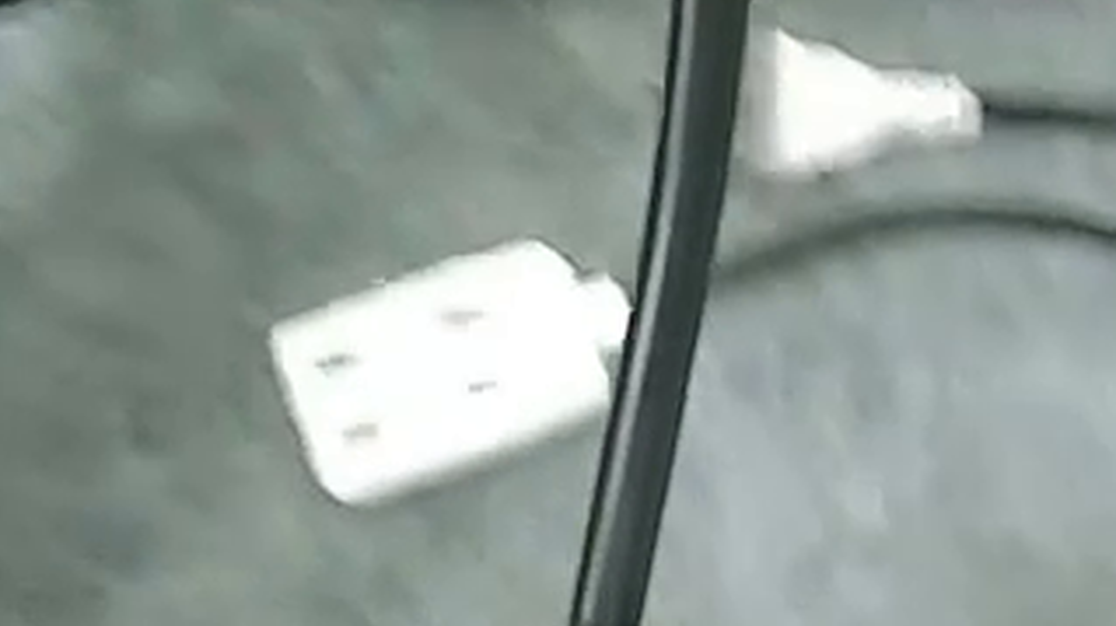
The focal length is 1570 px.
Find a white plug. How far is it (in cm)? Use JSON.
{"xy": [467, 361], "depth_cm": 25.4}
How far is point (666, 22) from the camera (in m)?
0.283
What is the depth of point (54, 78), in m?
0.266
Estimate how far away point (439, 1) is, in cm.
27.7
